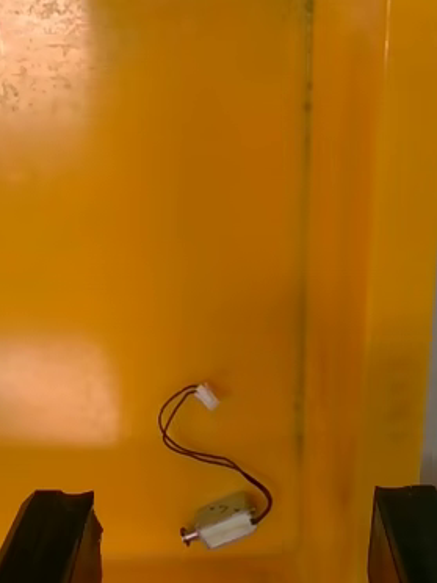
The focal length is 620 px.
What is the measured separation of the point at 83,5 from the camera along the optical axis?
0.563 ft

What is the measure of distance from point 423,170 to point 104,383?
0.452 feet

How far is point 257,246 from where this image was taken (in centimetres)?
20.1

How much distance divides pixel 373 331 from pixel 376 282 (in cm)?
1.2

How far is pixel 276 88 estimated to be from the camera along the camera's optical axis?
0.181m

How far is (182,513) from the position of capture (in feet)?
0.796

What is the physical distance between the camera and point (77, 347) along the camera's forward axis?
215 millimetres

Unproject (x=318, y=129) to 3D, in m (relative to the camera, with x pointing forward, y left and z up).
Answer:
(0.179, -0.030, 0.048)

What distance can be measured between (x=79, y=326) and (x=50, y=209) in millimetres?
41

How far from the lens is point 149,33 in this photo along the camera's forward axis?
0.175 meters

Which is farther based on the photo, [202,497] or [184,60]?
[202,497]

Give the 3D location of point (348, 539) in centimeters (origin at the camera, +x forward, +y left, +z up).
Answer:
(16.8, -3.4, -6.5)

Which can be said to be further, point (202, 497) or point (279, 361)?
point (202, 497)

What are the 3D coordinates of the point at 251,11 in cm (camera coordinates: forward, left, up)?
(17.3, -1.0, 8.2)

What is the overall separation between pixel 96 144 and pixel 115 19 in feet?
0.124

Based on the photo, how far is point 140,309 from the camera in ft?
0.686

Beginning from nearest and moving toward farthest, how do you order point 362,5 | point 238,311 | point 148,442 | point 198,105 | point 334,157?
point 362,5
point 334,157
point 198,105
point 238,311
point 148,442

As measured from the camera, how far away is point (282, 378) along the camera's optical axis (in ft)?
0.723

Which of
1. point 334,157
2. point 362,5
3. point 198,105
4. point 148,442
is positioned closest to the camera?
point 362,5

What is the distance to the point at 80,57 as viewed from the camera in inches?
6.98

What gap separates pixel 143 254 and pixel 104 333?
0.031 m

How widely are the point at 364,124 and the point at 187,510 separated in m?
0.168

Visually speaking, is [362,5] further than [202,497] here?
No
